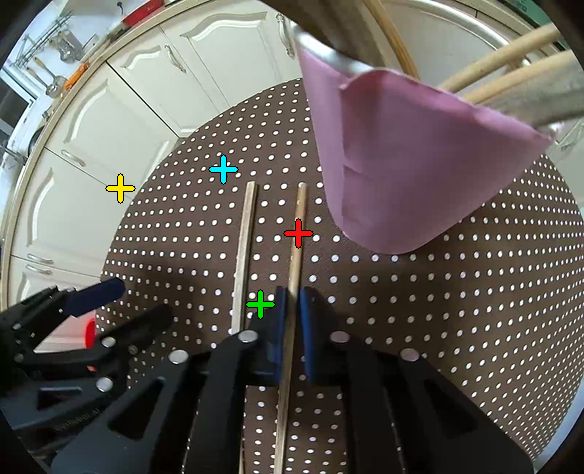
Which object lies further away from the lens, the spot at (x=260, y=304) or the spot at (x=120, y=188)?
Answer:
the spot at (x=120, y=188)
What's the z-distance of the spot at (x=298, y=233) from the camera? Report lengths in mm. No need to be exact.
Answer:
approx. 123 millimetres
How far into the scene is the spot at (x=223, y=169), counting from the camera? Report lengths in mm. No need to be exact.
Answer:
approx. 147 millimetres
